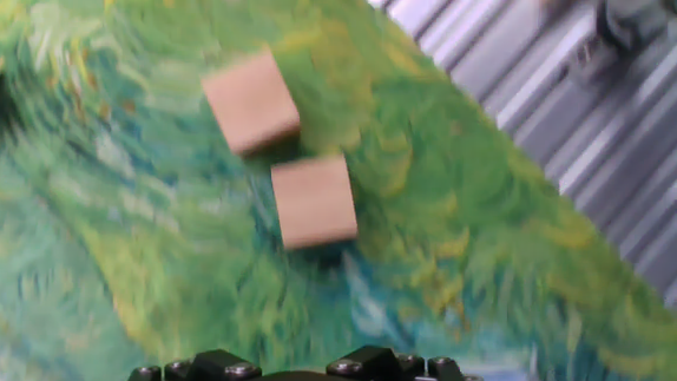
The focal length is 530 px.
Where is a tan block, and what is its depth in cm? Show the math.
Location: (311, 181)
Endpoints: (307, 159), (322, 243)
Size in the image = sqrt((322 - 307)**2 + (243 - 159)**2) = 85 px
Real size ~ 6.7 cm
Depth = focal length * real size / size in the image = 530 * 6.7 / 85 = 41.8 cm
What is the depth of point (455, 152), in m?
0.477
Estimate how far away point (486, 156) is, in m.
0.478
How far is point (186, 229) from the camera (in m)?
0.469
